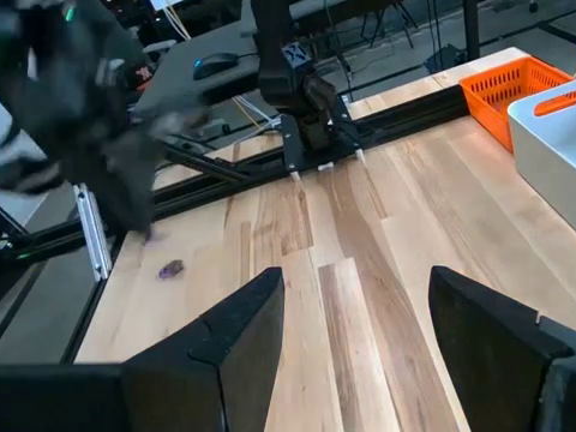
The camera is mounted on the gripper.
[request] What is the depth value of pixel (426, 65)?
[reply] 273.2 cm
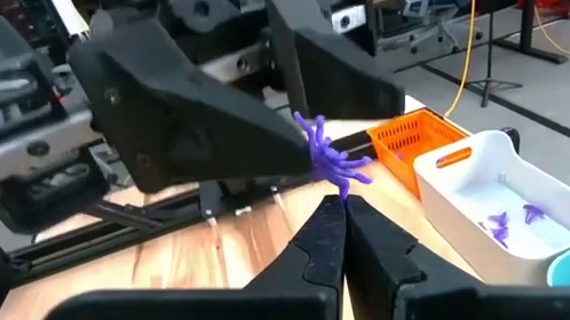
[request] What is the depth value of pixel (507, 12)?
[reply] 359.7 cm
